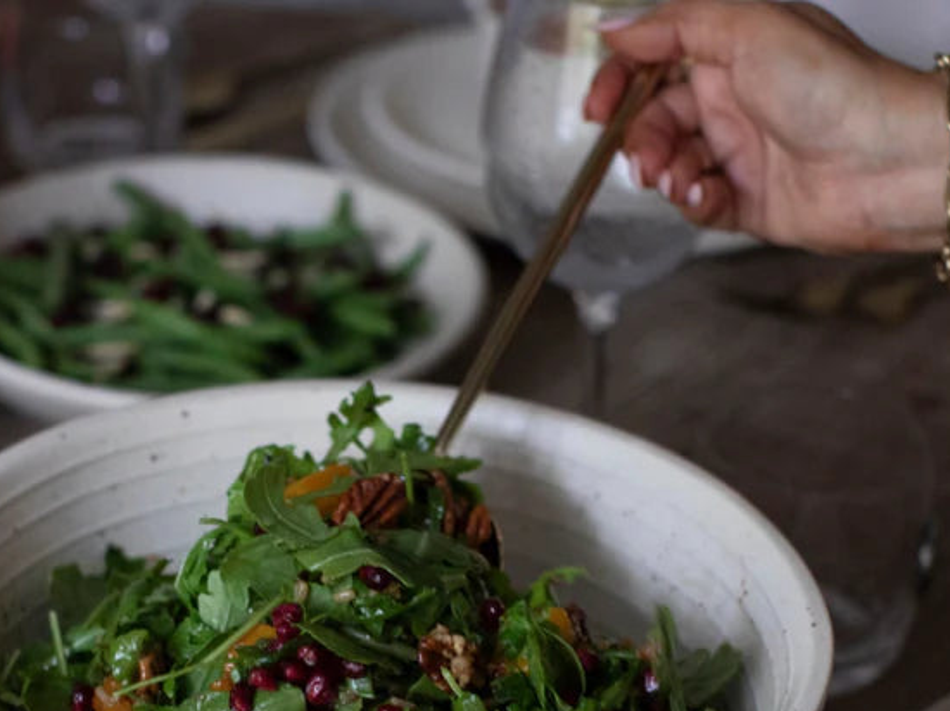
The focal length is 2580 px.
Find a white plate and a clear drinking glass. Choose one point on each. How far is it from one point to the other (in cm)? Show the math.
White plate: pixel (201, 201), depth ≈ 120.9 cm
Clear drinking glass: pixel (836, 499), depth ≈ 94.3 cm
Offset in the image plane ≈ 29.5 cm
Depth offset = 120.9 − 94.3 = 26.6 cm
Distance = √(offset in the image plane² + depth offset²) = √(29.5² + 26.6²) = 39.7 cm
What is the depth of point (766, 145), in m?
0.948
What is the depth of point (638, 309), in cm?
118.9
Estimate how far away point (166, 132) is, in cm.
133.3
